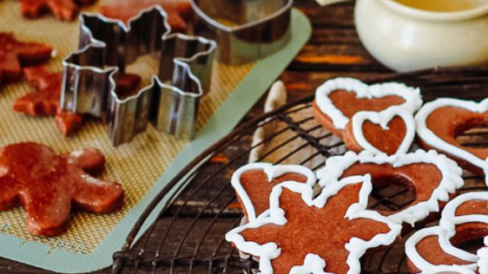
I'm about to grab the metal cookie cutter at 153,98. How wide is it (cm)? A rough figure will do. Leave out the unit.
6
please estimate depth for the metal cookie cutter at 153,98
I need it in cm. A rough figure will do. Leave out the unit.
67
